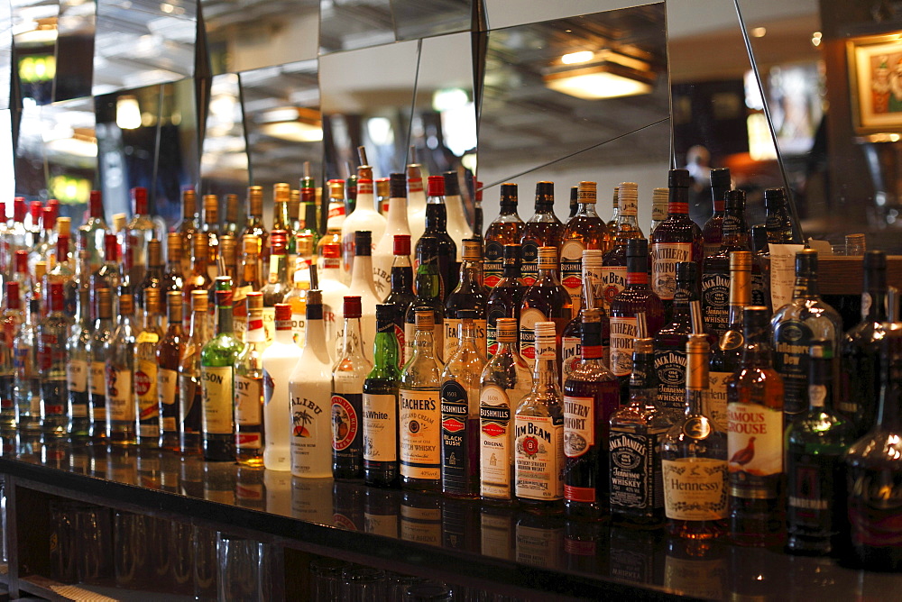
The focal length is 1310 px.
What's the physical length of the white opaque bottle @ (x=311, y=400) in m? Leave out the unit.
0.30
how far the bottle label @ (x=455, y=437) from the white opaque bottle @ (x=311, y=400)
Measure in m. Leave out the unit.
0.28
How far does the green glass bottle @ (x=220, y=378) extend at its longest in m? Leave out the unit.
0.32
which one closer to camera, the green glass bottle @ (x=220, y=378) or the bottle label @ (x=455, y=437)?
bottle label
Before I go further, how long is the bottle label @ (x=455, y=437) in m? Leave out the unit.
0.16
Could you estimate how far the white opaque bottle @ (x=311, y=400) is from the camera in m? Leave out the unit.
2.07
